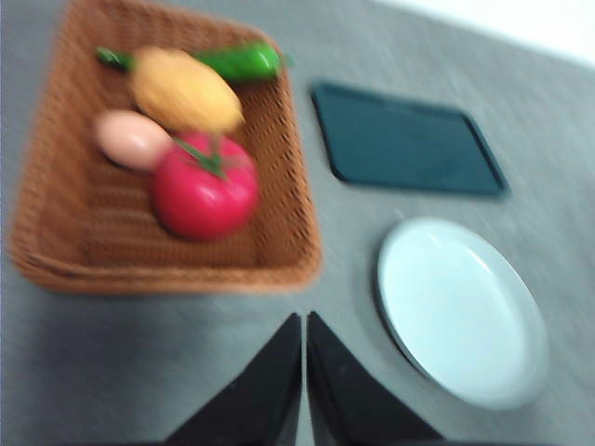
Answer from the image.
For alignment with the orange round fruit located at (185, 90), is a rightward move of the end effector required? no
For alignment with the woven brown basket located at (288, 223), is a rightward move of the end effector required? no
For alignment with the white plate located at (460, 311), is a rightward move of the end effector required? yes
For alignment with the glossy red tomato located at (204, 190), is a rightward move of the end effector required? no
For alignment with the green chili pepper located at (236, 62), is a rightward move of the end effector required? no
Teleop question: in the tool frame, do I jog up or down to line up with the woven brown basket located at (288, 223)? down
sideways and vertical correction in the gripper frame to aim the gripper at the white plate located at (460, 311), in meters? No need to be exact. 0.15 m right and 0.16 m down
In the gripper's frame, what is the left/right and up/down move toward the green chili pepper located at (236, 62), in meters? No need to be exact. 0.07 m left and 0.07 m up
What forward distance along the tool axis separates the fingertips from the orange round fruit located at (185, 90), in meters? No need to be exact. 0.26 m
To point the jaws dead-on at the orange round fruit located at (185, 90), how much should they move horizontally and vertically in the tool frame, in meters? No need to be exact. 0.10 m left and 0.05 m up
